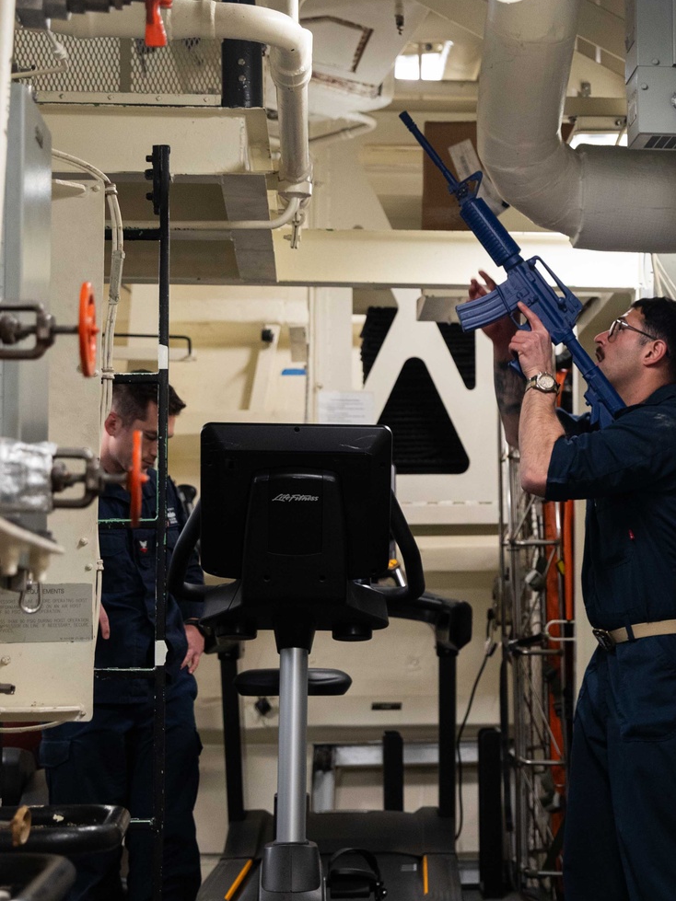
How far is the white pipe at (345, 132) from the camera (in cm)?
502.3
